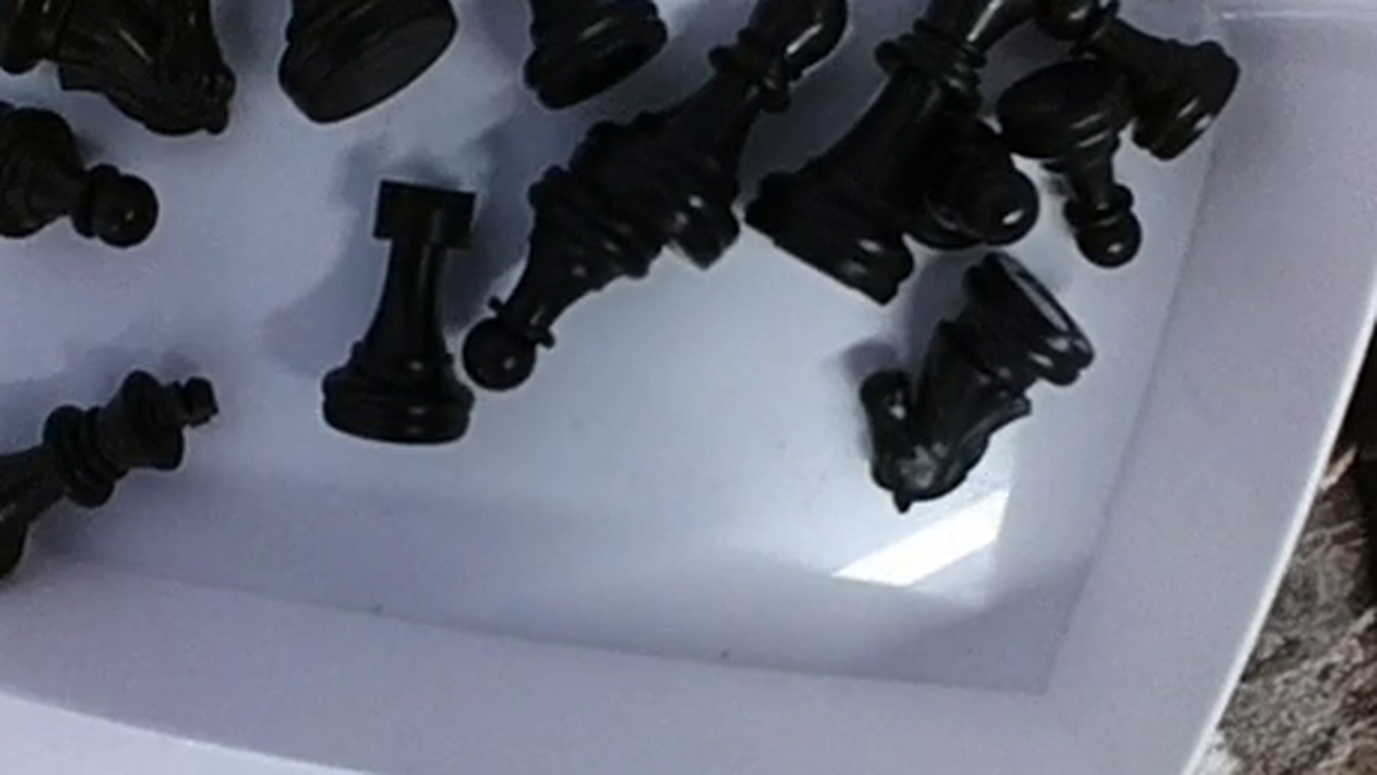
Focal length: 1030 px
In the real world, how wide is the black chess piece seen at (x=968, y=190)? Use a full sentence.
To fit around the black chess piece seen at (x=968, y=190), the fingers should spread 0.5 inches.
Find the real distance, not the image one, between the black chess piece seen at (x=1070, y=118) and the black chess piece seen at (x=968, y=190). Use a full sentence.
The direct distance between the black chess piece seen at (x=1070, y=118) and the black chess piece seen at (x=968, y=190) works out to 0.6 inches.
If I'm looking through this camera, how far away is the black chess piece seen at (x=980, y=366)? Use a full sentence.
Measured from the camera, the black chess piece seen at (x=980, y=366) is 4.5 inches away.
